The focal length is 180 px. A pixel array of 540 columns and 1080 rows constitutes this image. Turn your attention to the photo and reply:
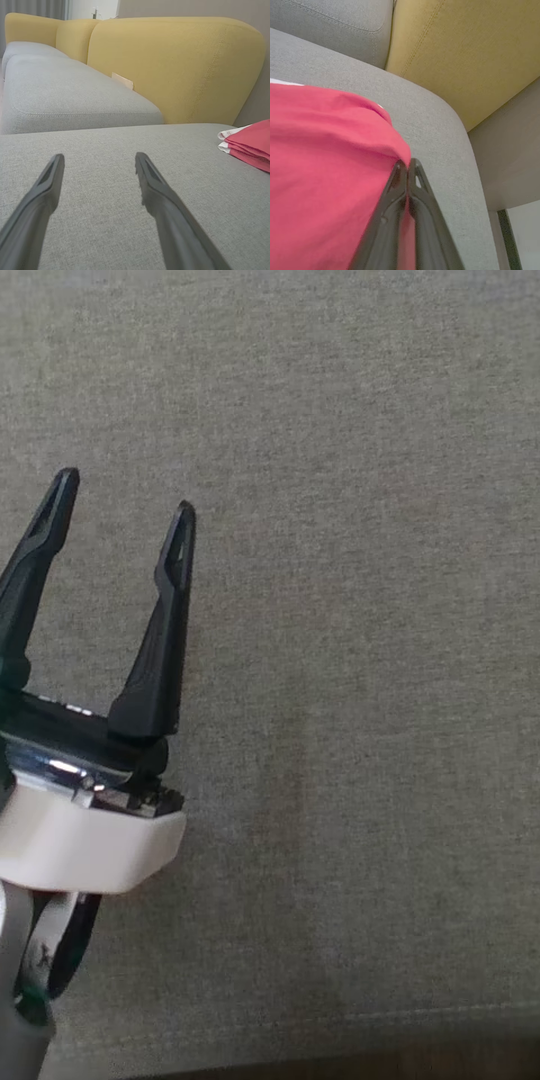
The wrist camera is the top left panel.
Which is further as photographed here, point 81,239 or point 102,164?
point 102,164

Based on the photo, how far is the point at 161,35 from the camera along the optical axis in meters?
0.818

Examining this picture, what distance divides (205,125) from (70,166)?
17.68 inches

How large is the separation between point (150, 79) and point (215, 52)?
0.937 ft

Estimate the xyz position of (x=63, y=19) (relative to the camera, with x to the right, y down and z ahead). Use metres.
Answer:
(-1.243, -2.056, 3.106)

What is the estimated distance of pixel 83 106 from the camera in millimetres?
554

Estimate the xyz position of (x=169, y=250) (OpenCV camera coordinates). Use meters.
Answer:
(0.012, 0.041, 0.066)

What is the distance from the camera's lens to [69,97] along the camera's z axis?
563mm

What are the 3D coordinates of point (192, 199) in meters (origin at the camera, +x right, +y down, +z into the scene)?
(0.069, 0.079, 0.237)

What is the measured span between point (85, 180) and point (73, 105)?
38.1 cm

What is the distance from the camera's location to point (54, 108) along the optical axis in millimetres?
501

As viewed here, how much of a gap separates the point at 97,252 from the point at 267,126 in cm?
40.9

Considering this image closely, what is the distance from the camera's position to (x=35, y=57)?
3.583 feet

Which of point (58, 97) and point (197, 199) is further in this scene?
point (58, 97)

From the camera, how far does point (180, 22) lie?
769mm

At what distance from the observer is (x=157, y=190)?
0.079 metres

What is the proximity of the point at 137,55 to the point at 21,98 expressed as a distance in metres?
0.623

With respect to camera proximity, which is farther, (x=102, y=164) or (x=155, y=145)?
(x=155, y=145)

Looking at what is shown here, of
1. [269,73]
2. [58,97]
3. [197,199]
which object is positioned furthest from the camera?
[269,73]

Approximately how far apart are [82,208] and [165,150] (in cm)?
19.5

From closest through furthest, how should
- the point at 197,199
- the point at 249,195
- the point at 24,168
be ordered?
the point at 24,168
the point at 197,199
the point at 249,195

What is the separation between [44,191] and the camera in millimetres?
70

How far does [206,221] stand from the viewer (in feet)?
0.690
